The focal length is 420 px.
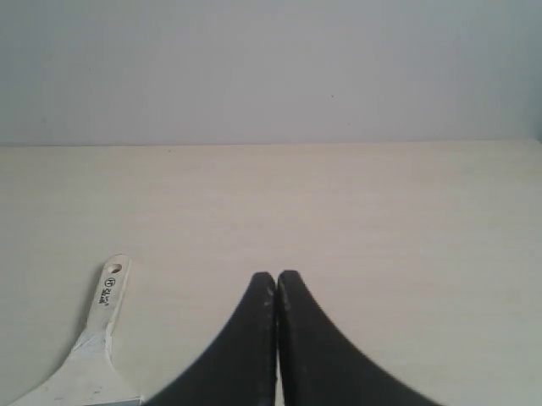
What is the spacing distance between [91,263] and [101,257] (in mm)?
11

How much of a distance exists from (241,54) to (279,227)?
28.0 centimetres

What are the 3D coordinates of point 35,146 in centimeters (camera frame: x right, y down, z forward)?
(-37.5, -6.4, 67.6)

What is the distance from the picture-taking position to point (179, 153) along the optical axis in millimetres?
654

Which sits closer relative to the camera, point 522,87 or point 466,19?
point 466,19

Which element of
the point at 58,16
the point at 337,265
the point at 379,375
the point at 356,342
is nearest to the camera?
the point at 379,375

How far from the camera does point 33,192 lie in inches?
21.46

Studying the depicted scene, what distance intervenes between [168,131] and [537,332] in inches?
21.64

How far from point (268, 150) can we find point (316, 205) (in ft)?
0.576

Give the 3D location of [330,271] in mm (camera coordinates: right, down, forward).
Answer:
(61, 86, 418)

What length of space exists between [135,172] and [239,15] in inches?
10.44

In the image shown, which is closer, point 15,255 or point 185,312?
point 185,312

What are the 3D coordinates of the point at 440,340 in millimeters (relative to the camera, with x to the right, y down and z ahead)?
(141, 127, 347)

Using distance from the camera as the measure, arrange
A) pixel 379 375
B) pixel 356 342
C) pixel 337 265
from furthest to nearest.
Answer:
1. pixel 337 265
2. pixel 356 342
3. pixel 379 375

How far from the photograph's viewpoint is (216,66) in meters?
0.625

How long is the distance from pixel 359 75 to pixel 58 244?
46.6 cm

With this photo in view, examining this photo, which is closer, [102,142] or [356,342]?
[356,342]

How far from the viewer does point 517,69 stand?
2.077 ft

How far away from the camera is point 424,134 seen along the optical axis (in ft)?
2.260

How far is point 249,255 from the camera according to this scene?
1.442ft

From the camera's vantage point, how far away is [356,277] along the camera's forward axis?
41.1 centimetres

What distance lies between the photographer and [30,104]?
0.654m

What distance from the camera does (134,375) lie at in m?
0.315
